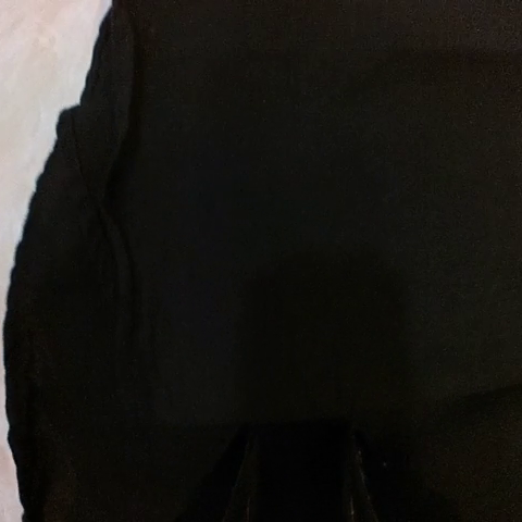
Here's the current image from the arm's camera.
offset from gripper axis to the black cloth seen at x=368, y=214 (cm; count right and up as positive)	(1.7, 5.8)
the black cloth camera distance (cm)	8.9
